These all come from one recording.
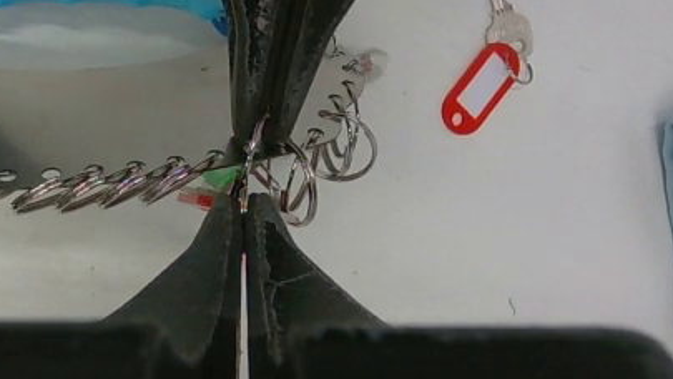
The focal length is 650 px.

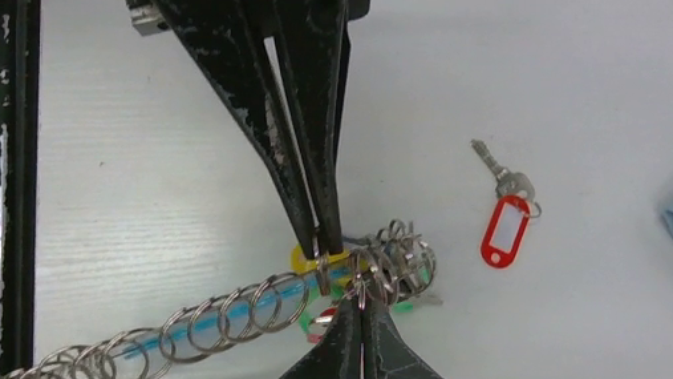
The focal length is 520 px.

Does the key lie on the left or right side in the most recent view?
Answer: right
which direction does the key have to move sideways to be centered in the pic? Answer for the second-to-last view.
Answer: left
